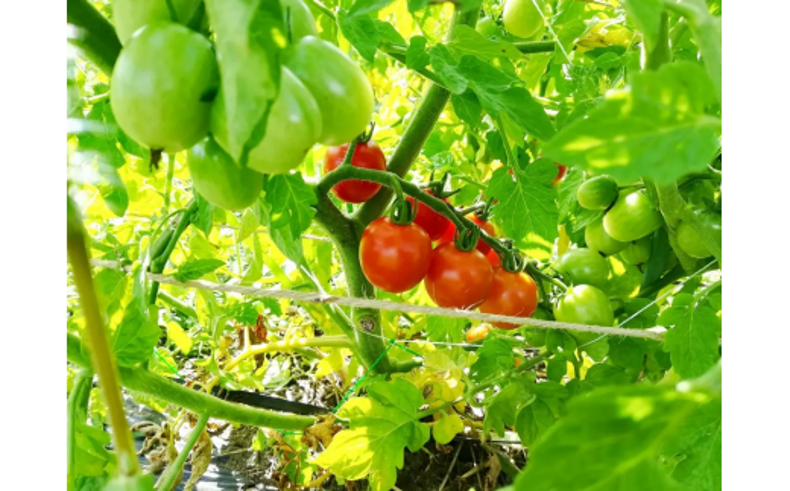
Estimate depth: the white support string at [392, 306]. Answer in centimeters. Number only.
40.4
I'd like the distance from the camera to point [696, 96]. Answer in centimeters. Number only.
22.1
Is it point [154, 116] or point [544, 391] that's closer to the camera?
point [154, 116]
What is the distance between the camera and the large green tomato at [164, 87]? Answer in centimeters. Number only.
24.1
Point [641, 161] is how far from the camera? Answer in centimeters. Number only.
22.2
